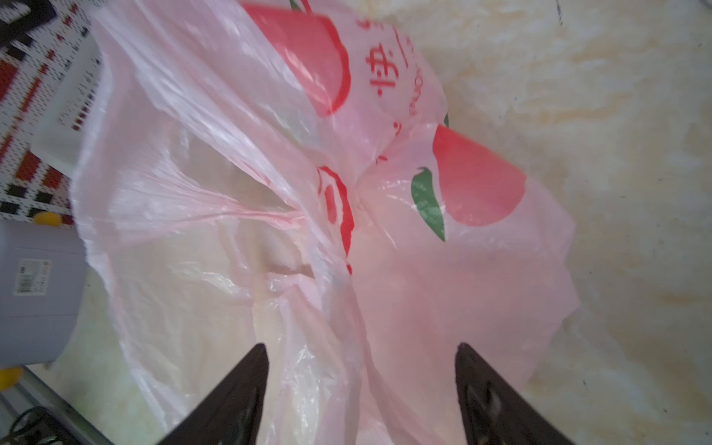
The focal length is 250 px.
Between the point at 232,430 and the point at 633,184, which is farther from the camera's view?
the point at 633,184

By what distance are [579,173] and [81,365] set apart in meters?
0.62

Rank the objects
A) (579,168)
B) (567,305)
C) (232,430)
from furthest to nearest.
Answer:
1. (579,168)
2. (567,305)
3. (232,430)

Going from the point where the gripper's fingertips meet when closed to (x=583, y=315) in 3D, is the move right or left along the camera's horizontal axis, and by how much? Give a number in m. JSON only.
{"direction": "right", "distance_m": 0.150}

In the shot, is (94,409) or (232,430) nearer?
(232,430)

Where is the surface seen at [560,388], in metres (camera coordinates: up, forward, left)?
(-0.100, 0.159, -0.131)

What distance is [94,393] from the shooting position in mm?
323

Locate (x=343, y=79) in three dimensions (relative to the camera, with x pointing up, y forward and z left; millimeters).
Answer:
(56, 107, 5)

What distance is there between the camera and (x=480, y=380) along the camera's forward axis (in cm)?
7.9

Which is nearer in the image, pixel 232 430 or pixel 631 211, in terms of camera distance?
pixel 232 430

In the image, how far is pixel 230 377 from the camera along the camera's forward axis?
7.4 cm

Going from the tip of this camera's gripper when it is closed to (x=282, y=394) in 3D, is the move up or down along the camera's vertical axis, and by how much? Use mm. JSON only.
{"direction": "down", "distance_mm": 91}

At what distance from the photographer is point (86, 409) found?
1.054 ft

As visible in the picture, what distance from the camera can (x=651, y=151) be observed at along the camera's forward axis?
0.18 meters

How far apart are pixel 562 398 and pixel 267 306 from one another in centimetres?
24.0

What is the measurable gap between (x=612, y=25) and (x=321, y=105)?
0.895 ft

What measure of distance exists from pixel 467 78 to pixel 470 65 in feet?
0.05

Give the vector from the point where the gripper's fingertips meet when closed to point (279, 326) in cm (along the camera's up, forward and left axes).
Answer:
(-4.4, 14.4, 7.4)

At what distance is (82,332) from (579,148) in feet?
2.10

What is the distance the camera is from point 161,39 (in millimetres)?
92

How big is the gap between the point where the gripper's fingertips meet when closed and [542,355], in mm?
147

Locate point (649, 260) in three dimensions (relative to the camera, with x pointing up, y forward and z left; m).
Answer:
(-0.024, 0.160, -0.189)

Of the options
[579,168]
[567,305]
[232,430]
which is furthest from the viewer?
[579,168]

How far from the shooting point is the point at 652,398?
0.14 meters

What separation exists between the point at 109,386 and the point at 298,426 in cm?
29.3

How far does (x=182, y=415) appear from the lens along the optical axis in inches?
8.35

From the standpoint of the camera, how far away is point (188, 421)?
0.197 ft
